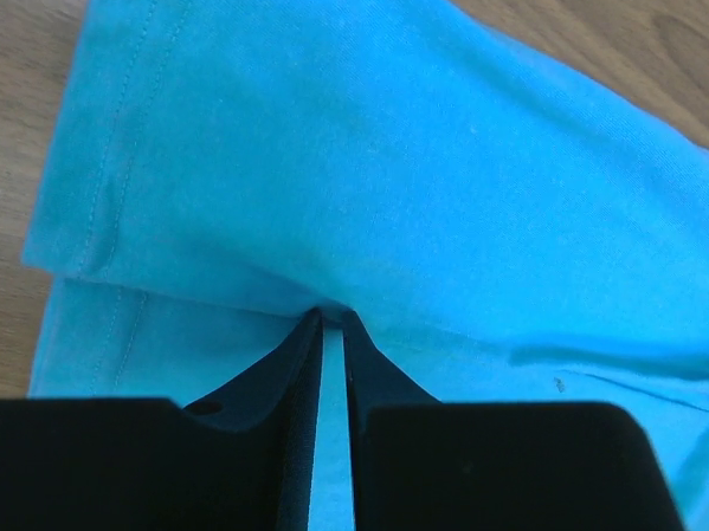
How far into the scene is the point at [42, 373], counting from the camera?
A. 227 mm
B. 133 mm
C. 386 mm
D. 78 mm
B

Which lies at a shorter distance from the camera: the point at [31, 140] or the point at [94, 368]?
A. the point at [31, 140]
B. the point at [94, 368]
A

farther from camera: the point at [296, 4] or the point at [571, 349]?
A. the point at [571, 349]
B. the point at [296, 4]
A

